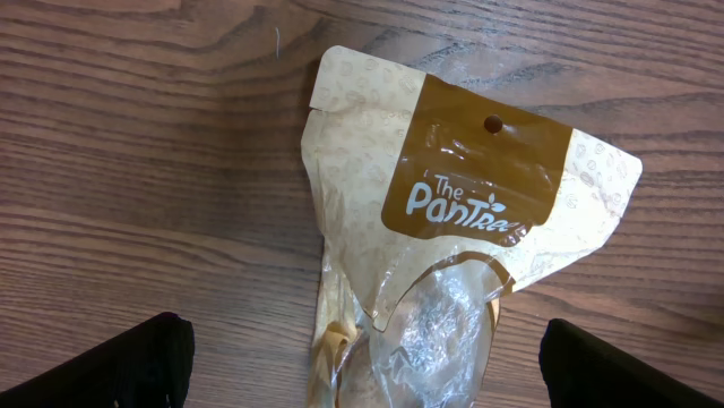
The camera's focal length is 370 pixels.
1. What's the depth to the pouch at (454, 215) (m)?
0.149 m.
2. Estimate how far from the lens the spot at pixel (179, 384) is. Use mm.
94 mm.
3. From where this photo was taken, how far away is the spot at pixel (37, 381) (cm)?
6.1 cm.
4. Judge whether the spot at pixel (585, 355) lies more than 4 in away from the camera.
No.
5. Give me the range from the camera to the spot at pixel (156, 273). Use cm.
21.5 cm.
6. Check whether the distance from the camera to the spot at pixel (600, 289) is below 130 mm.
No.
